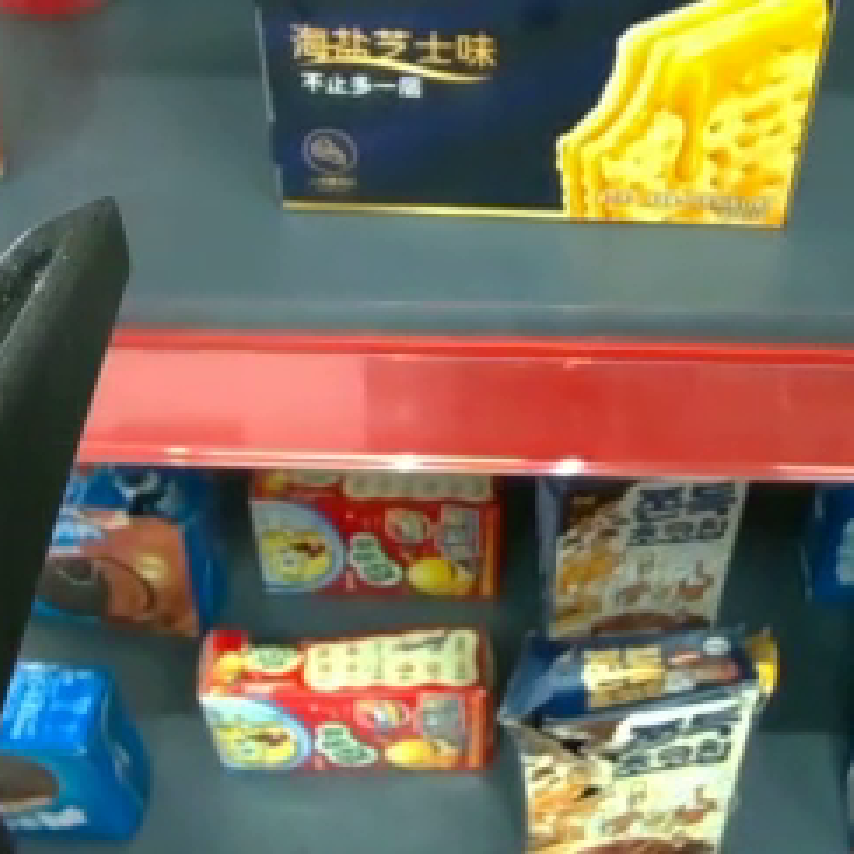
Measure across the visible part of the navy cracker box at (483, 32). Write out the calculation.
True size ≈ 15.2 cm
Opposite edges: (259, 25), (825, 45)
Apparent size = √((825 − 259)² + (45 − 25)²) = 566 px
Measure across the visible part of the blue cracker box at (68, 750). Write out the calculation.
True size ≈ 8.9 cm
Opposite edges: (63, 833), (74, 666)
Apparent size = √((74 − 63)² + (833 − 666)²) = 167 px
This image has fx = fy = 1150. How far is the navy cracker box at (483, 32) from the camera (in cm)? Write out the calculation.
Depth = focal length × true size / apparent size = 1150 × 15.2 / 566 = 30.9 cm
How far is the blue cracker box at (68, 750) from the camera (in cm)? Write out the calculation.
Depth = focal length × true size / apparent size = 1150 × 8.9 / 167 = 61.3 cm
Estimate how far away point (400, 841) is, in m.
0.598
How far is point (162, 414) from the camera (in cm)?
31.9
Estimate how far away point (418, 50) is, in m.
0.310
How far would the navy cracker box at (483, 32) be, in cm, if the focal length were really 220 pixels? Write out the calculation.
Depth = focal length × true size / apparent size = 220 × 15.2 / 566 = 5.9 cm
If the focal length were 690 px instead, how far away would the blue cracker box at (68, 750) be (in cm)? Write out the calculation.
Depth = focal length × true size / apparent size = 690 × 8.9 / 167 = 36.8 cm
